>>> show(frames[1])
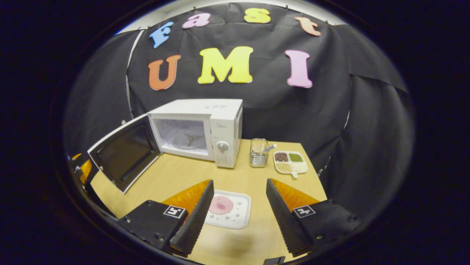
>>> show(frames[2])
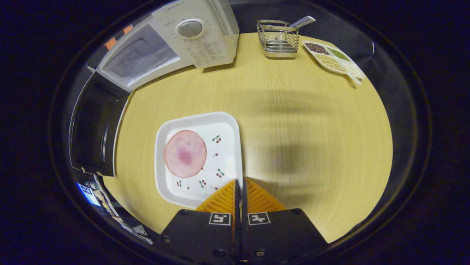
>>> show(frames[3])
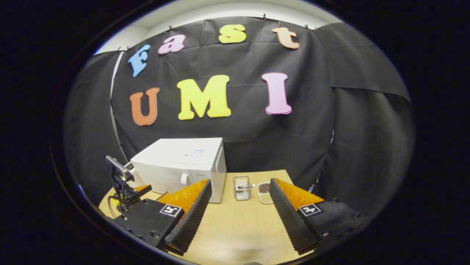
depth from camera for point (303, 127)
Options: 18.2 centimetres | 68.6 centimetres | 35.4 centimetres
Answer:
68.6 centimetres
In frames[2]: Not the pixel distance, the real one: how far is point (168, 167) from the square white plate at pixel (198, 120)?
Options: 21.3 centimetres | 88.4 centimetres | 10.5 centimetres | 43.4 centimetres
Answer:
10.5 centimetres
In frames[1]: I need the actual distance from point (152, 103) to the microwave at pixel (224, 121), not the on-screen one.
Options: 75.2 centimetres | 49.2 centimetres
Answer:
75.2 centimetres
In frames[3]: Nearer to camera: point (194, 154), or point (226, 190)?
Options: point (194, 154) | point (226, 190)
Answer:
point (194, 154)
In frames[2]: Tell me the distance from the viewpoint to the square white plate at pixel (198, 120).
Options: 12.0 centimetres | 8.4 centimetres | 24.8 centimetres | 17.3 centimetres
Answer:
17.3 centimetres
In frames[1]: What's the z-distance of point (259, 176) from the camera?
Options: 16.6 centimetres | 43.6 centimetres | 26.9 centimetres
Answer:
43.6 centimetres
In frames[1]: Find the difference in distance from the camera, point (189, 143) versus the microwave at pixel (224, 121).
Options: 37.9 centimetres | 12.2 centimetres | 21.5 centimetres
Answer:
21.5 centimetres
